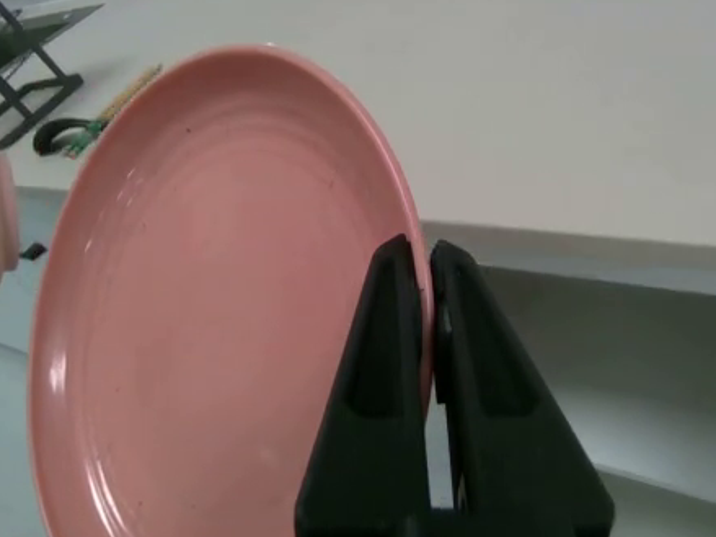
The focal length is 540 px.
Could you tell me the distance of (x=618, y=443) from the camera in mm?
426

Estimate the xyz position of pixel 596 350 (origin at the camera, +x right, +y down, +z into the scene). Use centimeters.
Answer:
(22.1, 7.6, 48.1)

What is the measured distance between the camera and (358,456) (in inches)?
2.90

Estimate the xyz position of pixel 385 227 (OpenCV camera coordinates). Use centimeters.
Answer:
(0.7, -1.0, 13.1)

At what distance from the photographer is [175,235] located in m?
0.18

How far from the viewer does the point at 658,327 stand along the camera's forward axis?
0.47m

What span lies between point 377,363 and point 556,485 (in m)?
0.04

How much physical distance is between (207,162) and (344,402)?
0.12m

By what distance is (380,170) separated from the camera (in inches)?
4.94

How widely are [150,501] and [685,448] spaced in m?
0.41

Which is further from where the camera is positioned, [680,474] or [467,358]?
[680,474]

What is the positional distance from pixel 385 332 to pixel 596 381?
430 mm

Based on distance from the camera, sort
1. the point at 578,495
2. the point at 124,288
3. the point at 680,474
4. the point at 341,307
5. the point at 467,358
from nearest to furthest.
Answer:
the point at 578,495
the point at 467,358
the point at 341,307
the point at 124,288
the point at 680,474

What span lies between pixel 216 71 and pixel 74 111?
0.51m

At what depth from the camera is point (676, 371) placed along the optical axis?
0.45 meters

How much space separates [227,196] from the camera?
0.17m

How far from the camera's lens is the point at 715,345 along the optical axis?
44.8 cm

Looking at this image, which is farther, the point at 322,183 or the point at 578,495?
the point at 322,183

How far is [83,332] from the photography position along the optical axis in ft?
0.66

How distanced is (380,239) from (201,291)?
0.07 m

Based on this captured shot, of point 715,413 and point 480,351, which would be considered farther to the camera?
point 715,413

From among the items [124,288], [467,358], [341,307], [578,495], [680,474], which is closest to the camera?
[578,495]

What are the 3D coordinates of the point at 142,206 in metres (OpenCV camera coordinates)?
(-0.075, -0.022, 0.190)
